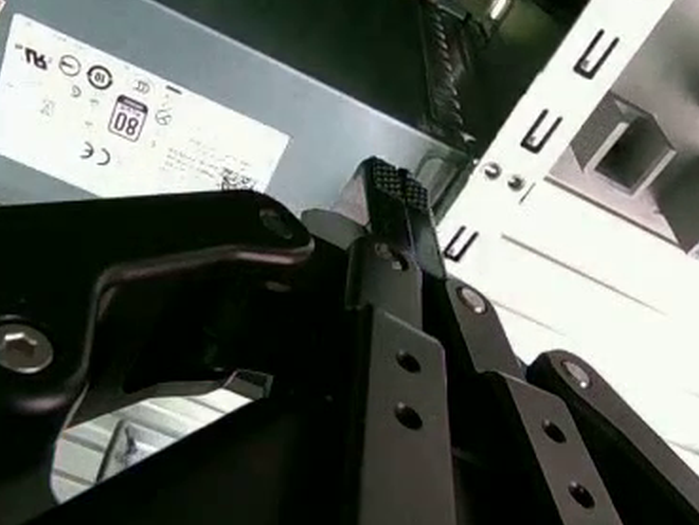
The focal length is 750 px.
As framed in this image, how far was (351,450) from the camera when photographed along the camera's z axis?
76 mm

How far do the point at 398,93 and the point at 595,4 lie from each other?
65 millimetres

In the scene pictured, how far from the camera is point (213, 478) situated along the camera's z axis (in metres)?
0.075

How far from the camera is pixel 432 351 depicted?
10.1 cm

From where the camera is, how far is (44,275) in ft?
0.267

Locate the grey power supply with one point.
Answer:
(205, 55)

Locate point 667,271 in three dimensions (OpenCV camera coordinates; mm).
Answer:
(175, 5, 413)

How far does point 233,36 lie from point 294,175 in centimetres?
4.1

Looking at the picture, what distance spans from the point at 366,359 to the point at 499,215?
0.116 meters

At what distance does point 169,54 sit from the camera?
193mm

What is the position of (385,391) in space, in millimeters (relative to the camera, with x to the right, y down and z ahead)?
(4, 15, 87)

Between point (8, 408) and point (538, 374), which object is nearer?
point (8, 408)

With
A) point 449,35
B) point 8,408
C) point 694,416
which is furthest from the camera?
point 694,416

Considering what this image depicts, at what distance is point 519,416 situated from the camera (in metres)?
0.094

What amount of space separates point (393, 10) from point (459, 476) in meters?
0.227

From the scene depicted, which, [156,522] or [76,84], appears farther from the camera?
[76,84]

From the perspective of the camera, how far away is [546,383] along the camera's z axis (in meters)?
0.117

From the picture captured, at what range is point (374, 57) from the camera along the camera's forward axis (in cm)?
23.1
